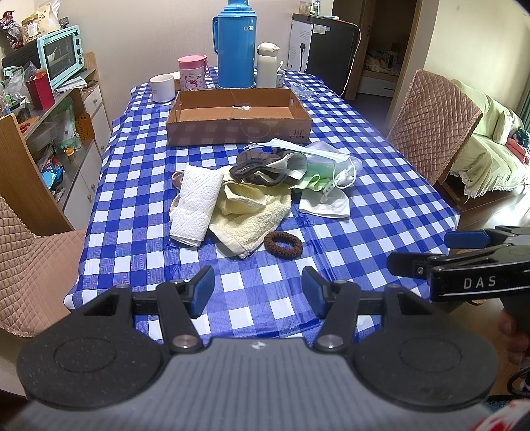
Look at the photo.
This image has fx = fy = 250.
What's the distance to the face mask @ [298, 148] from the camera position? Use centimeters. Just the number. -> 43
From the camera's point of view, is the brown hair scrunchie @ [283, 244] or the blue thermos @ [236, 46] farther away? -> blue thermos
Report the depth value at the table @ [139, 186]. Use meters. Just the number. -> 0.45
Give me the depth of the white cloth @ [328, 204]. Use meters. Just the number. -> 0.43
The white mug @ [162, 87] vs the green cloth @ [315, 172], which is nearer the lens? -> green cloth
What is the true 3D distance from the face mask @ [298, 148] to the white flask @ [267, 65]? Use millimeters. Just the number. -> 457
